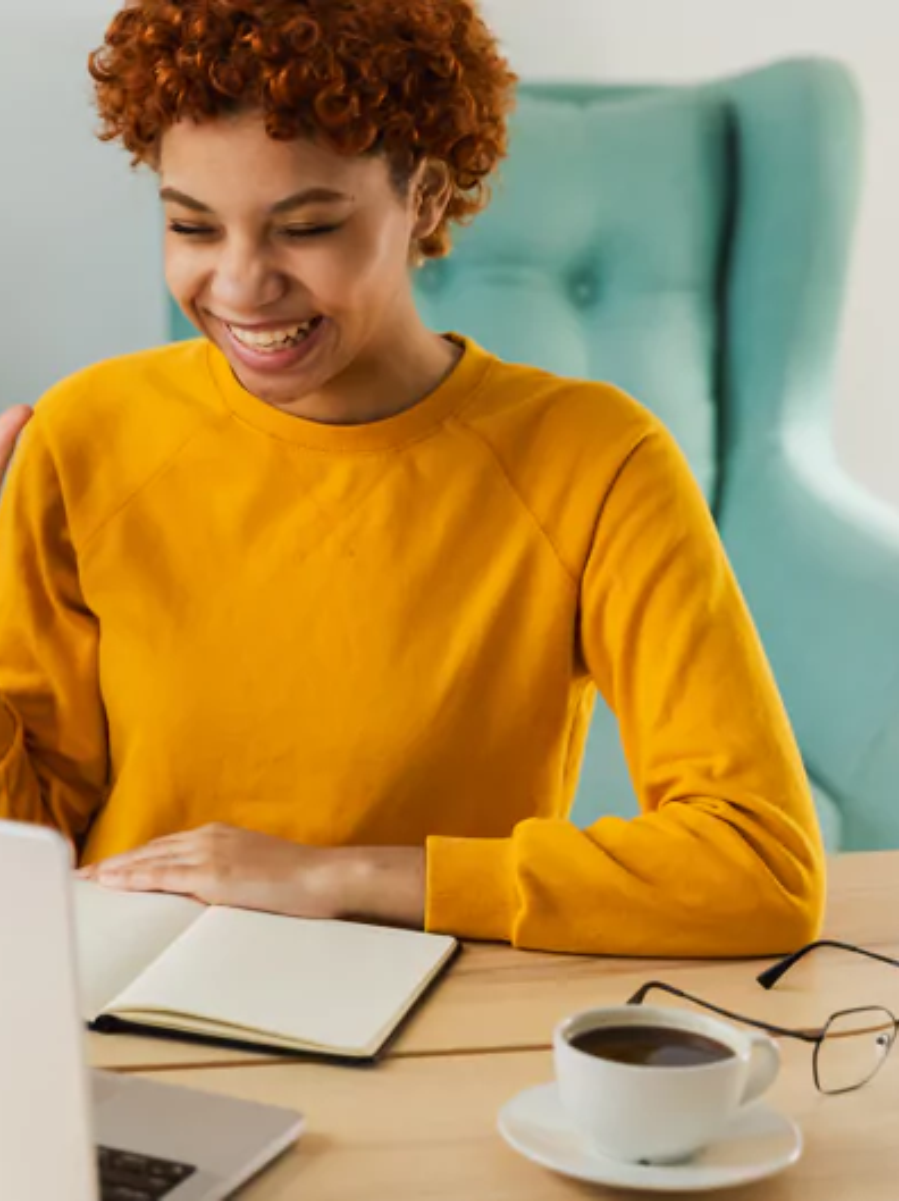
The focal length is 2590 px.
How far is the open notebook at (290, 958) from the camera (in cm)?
131.0
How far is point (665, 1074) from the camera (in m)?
1.08
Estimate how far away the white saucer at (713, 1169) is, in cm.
110.9
